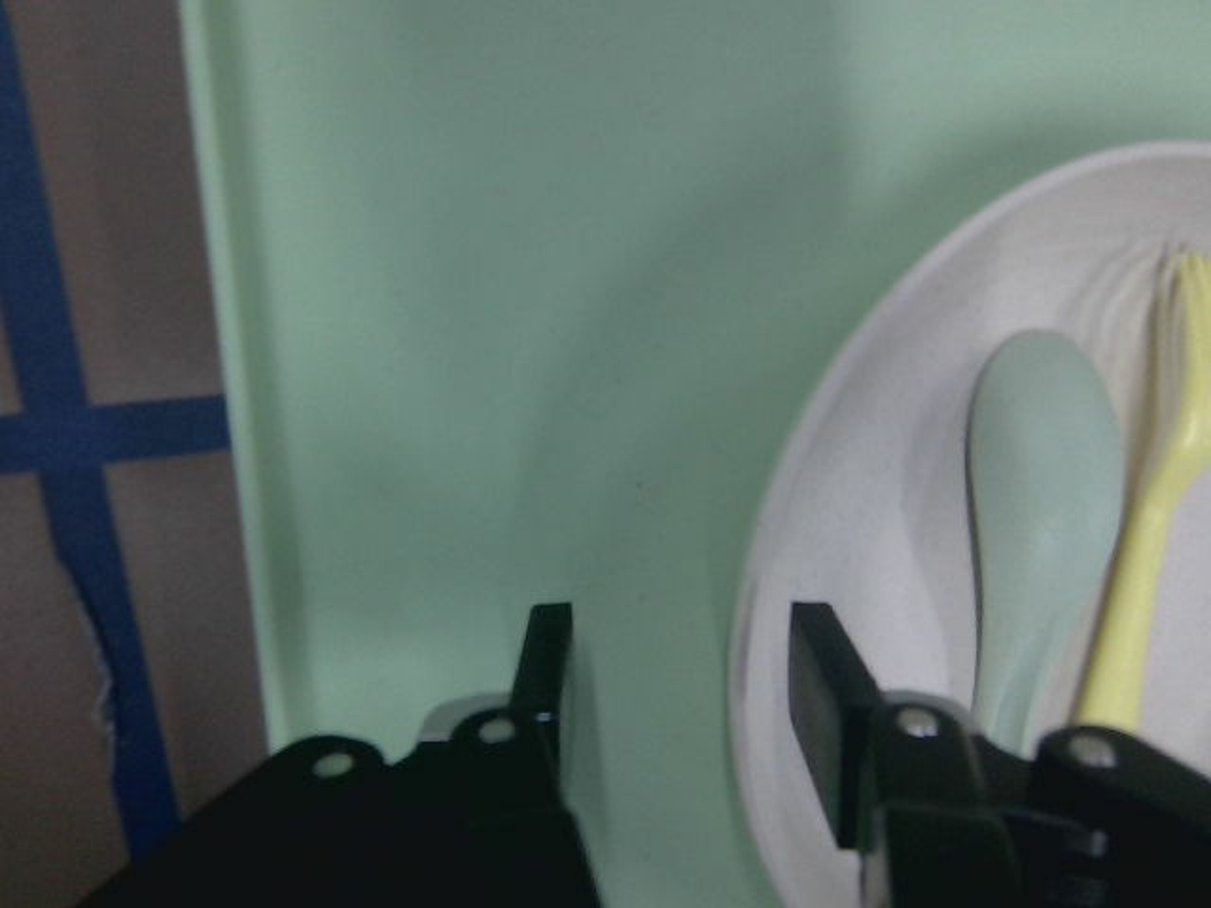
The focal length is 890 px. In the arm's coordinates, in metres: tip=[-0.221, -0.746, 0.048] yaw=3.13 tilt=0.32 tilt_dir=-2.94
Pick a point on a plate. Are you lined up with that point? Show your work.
Plate: at (863, 530)
Spot straight below the gripper: (684, 665)
Error right in the image ≈ 0.046 m
Error up in the image ≈ 0.019 m
Image right, in the arm's axes = (cos(yaw), sin(yaw)) = (cos(3.13), sin(3.13)) = (-1.000, 0.012)
Image up, in the arm's axes = (-sin(yaw), cos(yaw)) = (-0.012, -1.000)
Move = error right * image right + error up * image up = 0.046 * (-1.000, 0.012) + 0.019 * (-0.012, -1.000) = (-0.046, -0.018) m
New position = tip + move = (-0.221, -0.746) + (-0.046, -0.018) = (-0.267, -0.764) m
Distance to move = sqrt((-0.046)^2 + (-0.018)^2) = 0.049 m
Lined up (within 0.02 m)? 0.049 >= 0.02, so no
